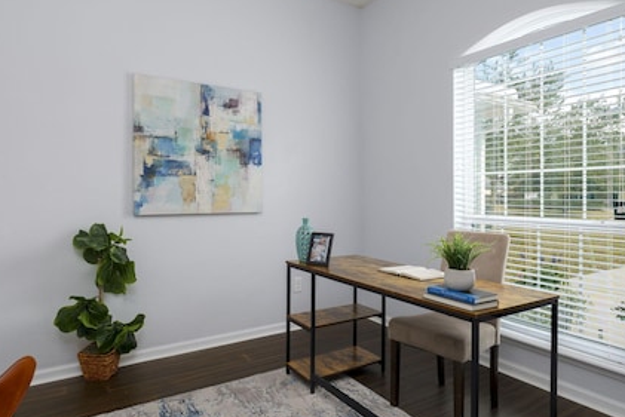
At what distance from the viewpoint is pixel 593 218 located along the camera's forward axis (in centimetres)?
243

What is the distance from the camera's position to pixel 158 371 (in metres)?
2.81

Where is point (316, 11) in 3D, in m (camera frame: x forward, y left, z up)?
(3.72, -0.04, 1.81)

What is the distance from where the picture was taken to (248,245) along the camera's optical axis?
345 cm

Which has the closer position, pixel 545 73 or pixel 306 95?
pixel 545 73

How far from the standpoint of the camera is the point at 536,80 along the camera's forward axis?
8.72ft

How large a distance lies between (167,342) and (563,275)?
2687mm

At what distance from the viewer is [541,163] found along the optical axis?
2.67m

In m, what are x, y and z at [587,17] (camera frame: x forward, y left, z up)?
(2.32, -1.53, 1.08)

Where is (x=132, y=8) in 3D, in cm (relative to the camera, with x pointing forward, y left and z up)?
(285, 128, 142)

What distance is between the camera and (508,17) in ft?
8.88

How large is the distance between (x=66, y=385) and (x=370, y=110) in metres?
3.17

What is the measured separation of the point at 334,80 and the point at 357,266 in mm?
2017

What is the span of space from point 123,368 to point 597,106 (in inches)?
132

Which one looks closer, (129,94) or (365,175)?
(129,94)

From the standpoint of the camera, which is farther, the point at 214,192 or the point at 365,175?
the point at 365,175

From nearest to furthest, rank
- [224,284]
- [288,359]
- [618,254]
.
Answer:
[618,254] < [288,359] < [224,284]

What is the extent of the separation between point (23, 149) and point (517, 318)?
11.0 feet

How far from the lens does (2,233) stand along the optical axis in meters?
2.51

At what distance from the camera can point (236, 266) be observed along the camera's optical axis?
3404 mm

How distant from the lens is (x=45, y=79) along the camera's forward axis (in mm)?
2576

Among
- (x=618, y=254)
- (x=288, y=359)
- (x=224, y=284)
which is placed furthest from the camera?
(x=224, y=284)

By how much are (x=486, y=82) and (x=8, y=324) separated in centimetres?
353
